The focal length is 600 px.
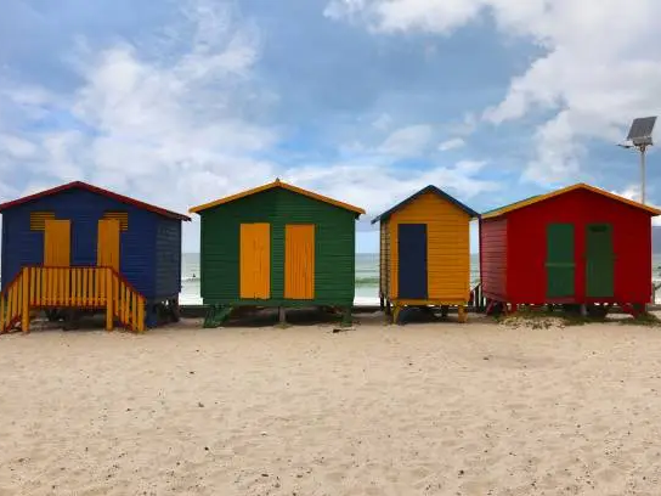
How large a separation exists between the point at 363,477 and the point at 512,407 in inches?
120

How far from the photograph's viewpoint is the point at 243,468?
18.9ft

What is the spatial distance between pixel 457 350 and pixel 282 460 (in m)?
7.18

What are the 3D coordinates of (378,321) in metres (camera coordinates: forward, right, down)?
(18.02, 1.45, 2.22)

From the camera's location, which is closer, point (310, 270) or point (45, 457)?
point (45, 457)

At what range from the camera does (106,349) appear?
13.0 meters

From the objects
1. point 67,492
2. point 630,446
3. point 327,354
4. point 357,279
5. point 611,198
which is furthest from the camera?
point 357,279

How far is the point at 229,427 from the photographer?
23.1ft

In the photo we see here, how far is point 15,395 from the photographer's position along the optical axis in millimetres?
8722

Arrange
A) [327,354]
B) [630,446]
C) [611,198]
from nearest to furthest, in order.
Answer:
[630,446], [327,354], [611,198]

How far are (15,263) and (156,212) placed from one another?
14.1 feet

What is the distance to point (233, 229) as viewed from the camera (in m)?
16.9

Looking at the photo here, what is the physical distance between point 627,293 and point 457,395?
11160 mm

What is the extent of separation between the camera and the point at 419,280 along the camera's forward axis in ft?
55.5

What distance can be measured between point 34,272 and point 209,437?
1130 cm

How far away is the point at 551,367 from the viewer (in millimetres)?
10586

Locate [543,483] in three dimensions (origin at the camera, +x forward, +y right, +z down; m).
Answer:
(5.39, 1.94, 2.13)

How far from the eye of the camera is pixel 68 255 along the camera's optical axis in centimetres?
1703

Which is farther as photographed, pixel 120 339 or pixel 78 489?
pixel 120 339

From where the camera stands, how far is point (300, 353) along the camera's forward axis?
12.3 m

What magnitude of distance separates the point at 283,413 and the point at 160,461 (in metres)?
1.94

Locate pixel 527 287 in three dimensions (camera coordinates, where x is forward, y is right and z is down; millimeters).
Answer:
(17204, 5719, 1144)

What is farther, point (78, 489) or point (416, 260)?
point (416, 260)
